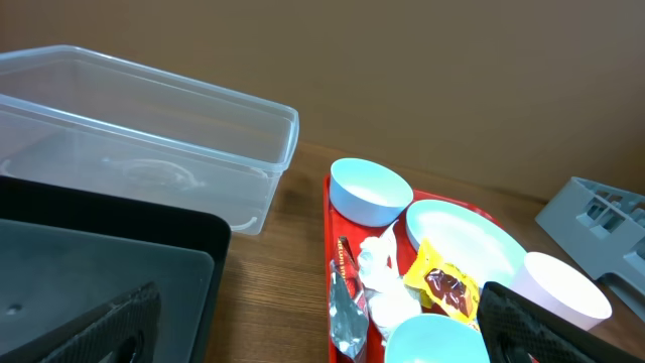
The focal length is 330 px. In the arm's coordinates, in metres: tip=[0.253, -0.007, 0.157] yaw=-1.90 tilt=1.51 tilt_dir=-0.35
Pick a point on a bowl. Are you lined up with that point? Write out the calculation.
Bowl: at (368, 203)
Going straight down, the gripper lands: below the picture
Error right in the picture ≈ 0.097 m
Error up in the picture ≈ 0.273 m
Picture right, in the arm's axes = (cos(yaw), sin(yaw)) = (cos(-1.90), sin(-1.90)) = (-0.323, -0.946)
Picture up, in the arm's axes = (-sin(yaw), cos(yaw)) = (0.946, -0.323)
Move = error right · picture right + error up · picture up = 0.097 · (-0.323, -0.946) + 0.273 · (0.946, -0.323) = (0.227, -0.180) m
Target = tip + move = (0.253, -0.007) + (0.227, -0.180) = (0.480, -0.187) m
Distance to move = √(0.227² + (-0.180)²) = 0.290 m
Lined up (within 0.02 m)? 0.290 ≥ 0.02, so no
